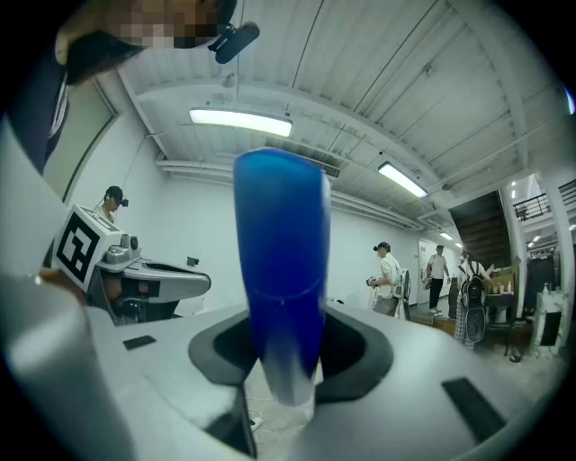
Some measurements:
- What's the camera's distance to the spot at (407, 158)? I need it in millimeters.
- Roughly 1610 millimeters
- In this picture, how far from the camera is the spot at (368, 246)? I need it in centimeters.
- Roughly 298.6 centimeters
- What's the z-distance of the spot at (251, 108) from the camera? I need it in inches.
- Roughly 52.9 inches
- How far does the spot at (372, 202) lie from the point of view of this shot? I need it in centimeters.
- Roughly 303.0 centimeters
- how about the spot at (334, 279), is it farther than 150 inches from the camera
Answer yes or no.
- No
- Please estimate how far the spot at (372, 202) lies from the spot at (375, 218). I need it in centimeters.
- Roughly 41.5 centimeters
